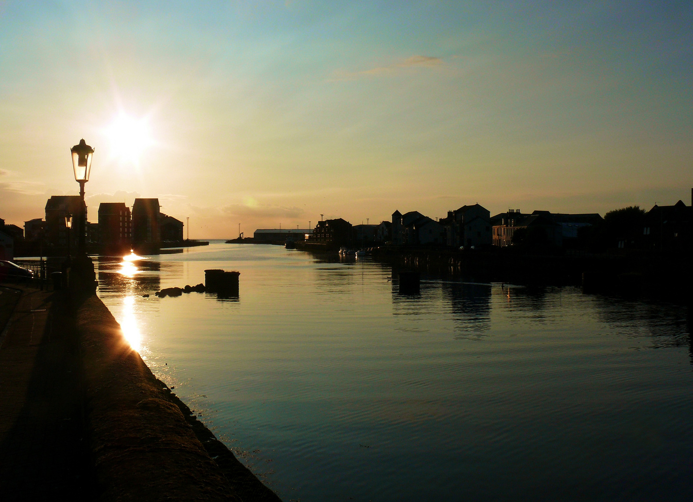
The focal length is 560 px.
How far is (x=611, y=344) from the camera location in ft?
70.5

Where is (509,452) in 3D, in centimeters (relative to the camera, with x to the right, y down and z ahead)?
(288, 357, 985)

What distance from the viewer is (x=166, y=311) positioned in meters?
31.7

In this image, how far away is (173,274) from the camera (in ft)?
232

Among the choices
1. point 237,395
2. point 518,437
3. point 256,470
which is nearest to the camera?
point 256,470

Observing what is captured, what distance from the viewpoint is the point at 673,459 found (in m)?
9.66

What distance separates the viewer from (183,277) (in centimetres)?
6444

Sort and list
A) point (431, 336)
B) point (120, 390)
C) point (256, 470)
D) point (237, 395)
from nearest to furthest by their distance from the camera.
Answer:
point (120, 390)
point (256, 470)
point (237, 395)
point (431, 336)

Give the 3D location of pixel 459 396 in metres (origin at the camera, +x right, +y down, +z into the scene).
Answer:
(2.70, 3.49, 13.33)

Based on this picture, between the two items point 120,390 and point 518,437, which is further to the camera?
point 518,437

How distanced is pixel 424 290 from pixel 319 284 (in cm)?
1097

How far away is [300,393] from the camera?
13.5 metres

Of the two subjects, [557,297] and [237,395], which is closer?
[237,395]

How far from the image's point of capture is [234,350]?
63.7 ft

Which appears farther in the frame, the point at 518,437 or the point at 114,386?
the point at 518,437

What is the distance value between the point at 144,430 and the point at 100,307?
1016cm

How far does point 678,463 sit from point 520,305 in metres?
28.0

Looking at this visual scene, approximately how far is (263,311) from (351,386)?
61.8ft

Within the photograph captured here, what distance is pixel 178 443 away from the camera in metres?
5.65

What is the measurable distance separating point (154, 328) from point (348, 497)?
18795 mm

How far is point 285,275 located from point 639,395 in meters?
58.4

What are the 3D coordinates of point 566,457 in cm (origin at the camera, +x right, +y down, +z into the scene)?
(384, 359, 969)

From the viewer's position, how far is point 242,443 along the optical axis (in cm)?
989
